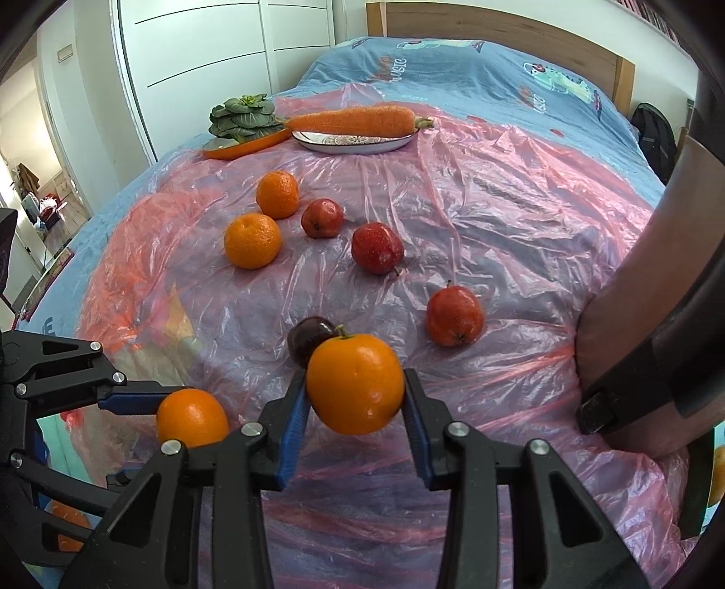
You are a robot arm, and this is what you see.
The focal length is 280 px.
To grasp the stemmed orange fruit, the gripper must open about four centimetres.
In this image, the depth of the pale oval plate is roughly thirty-two centimetres.
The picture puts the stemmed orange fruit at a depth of nine centimetres.
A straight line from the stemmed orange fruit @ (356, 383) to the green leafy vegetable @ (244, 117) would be forty-six centimetres long.
